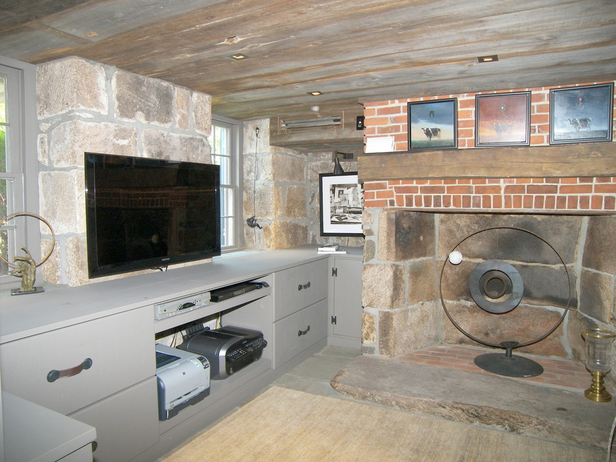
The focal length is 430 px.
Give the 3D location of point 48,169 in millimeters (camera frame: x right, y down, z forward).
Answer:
(-1439, -340, 2368)

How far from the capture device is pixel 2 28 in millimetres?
1863

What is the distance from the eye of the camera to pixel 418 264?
329 centimetres

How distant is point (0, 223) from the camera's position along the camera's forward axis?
2089mm

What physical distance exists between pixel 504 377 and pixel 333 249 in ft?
5.49

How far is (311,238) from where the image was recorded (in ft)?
15.0

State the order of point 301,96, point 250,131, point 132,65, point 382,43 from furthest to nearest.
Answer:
point 250,131, point 301,96, point 132,65, point 382,43

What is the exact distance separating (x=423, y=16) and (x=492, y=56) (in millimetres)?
598

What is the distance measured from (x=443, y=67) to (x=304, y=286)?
1865 mm

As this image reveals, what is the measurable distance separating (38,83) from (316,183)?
2.69m

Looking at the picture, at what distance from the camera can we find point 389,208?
309cm

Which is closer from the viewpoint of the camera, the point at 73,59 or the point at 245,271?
the point at 73,59

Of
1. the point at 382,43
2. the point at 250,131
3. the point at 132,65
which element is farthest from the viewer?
the point at 250,131

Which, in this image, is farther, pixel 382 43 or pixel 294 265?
pixel 294 265

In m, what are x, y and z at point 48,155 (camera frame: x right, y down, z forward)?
(-1.44, -0.42, 2.37)

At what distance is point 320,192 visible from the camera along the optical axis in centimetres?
439

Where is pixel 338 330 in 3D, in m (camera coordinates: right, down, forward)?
(0.27, 0.88, 3.78)

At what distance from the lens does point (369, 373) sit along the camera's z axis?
2.90 metres

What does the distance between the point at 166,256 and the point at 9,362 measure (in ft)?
4.04

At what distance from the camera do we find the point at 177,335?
3.01 m

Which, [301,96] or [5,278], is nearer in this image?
[5,278]

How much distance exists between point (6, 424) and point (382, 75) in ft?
7.56

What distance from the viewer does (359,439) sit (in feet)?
7.56
